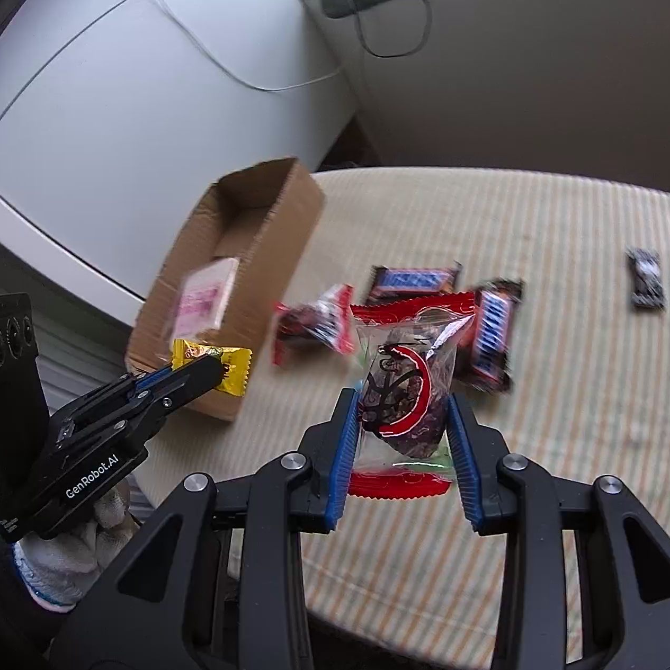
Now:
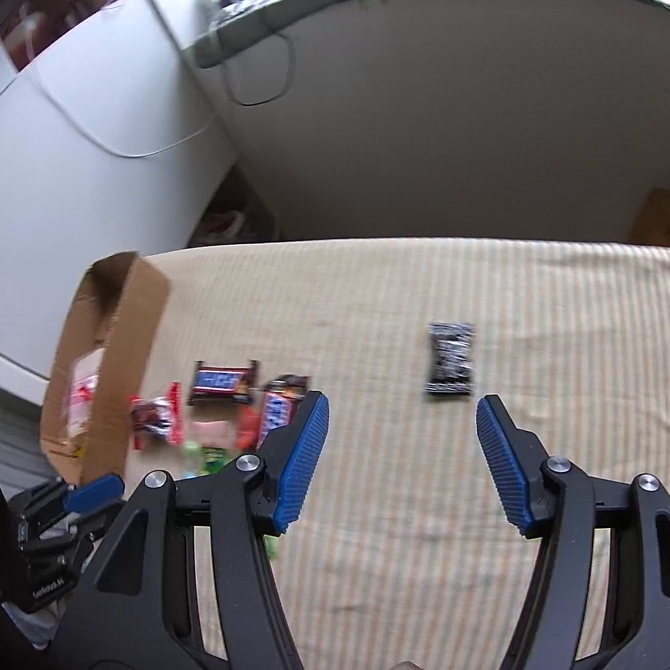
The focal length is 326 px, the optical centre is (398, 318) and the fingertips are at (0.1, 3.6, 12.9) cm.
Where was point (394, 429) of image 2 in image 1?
[604, 335]
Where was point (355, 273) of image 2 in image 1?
[551, 198]
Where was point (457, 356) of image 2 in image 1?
[652, 276]
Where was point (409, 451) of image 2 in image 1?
[617, 356]
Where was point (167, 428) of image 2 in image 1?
[333, 334]
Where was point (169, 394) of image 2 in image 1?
[339, 298]
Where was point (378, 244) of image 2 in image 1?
[566, 179]
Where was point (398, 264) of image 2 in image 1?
[588, 196]
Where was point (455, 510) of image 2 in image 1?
[654, 415]
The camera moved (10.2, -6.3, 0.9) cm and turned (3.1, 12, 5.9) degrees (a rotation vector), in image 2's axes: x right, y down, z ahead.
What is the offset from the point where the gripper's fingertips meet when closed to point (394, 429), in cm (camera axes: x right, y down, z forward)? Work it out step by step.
In image 1: (604, 335)
Lens distortion: too large to triangulate
Depth ≈ 20.5 cm
Right of the camera ≈ -0.3 cm
Down from the camera ≈ 7.3 cm
From the fingertips = (right, down, depth) − fingertips = (-0.3, 7.3, 20.5) − (0.1, 3.6, 12.9) = (-0.4, 3.7, 7.6) cm
Between the fingers? no
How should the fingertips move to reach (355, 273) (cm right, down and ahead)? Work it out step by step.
In image 1: (551, 198)
Lens distortion: too large to triangulate
Depth ≈ 26.3 cm
Right of the camera = (x − centre x) × depth / focal length = (355 − 398) × 26.3 / 326 = -3.5 cm
Down from the camera = (y − centre y) × depth / focal length = (273 − 318) × 26.3 / 326 = -3.6 cm
From the fingertips = (right, down, depth) − fingertips = (-3.5, -3.6, 26.3) − (0.1, 3.6, 12.9) = (-3.6, -7.2, 13.4) cm
Between the fingers? no
